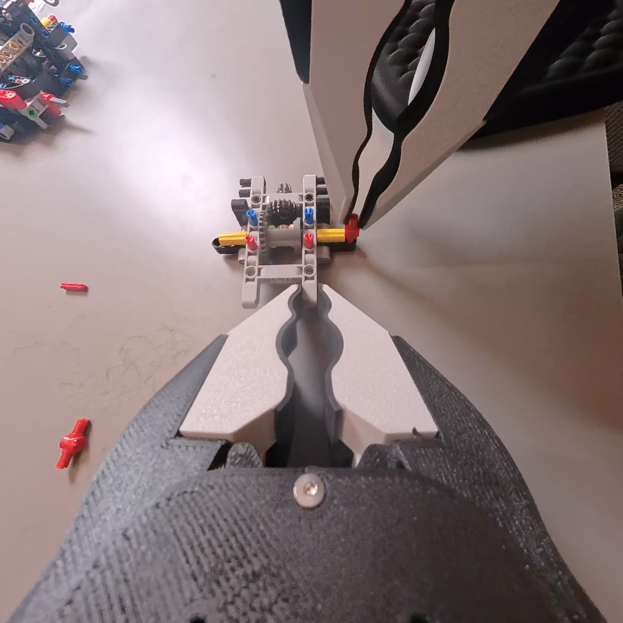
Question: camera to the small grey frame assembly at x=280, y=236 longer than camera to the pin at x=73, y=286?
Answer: no

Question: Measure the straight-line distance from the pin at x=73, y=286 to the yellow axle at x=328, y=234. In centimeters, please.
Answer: 16.6 centimeters

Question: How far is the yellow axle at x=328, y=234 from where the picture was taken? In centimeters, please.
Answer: 15.0 centimeters

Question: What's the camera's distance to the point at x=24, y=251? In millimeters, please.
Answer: 185 millimeters

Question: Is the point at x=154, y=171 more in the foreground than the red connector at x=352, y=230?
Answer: no

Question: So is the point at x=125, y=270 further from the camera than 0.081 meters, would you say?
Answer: yes

